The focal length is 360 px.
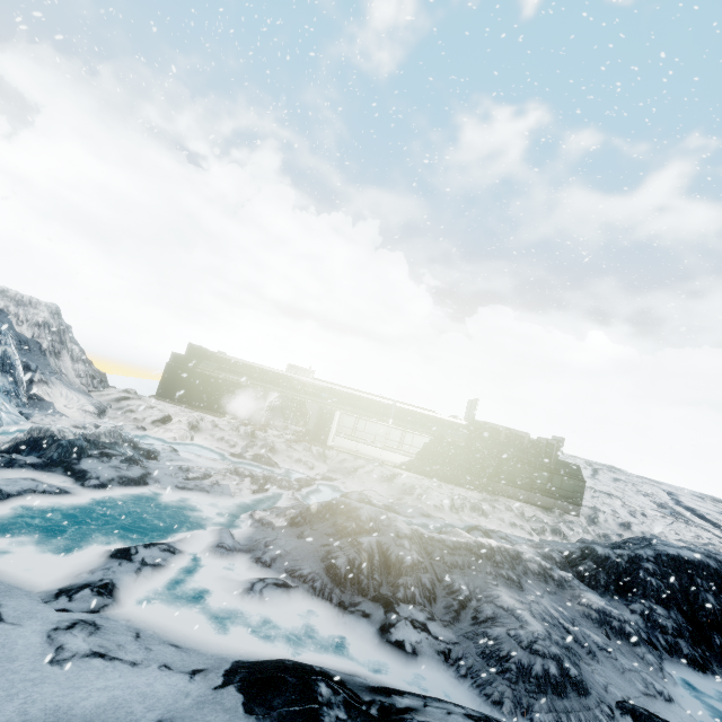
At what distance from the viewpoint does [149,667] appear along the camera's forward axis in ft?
17.2

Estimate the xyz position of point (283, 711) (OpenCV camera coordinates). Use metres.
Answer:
(-1.03, 4.67, 4.81)

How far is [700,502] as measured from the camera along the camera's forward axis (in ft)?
143

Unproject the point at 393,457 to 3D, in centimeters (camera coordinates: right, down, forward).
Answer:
(235, 706, 2644)

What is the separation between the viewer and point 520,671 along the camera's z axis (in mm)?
7238

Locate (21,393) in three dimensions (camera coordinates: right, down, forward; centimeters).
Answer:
(-1684, 160, 1794)

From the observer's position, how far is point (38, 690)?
4.41m

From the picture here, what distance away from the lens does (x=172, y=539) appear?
9.61 meters

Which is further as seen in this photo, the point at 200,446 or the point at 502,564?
the point at 200,446

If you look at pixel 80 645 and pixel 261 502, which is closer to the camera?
pixel 80 645

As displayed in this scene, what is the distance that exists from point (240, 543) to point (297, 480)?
8480 mm

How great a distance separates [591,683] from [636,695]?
1.34 m

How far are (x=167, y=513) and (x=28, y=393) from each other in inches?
543

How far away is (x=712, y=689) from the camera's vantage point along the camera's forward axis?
9.77 metres

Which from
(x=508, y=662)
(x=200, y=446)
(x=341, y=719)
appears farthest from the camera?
(x=200, y=446)

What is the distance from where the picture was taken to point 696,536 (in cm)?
2956

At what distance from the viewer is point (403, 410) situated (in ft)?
96.5

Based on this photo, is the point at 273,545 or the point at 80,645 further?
the point at 273,545

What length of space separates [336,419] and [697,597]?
20.3 metres

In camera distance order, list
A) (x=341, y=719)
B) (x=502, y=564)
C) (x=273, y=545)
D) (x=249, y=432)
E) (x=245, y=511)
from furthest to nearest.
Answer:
(x=249, y=432), (x=245, y=511), (x=502, y=564), (x=273, y=545), (x=341, y=719)

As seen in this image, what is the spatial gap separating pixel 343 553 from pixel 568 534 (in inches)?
710

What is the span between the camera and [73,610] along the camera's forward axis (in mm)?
6062

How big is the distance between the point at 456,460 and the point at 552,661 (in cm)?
1889
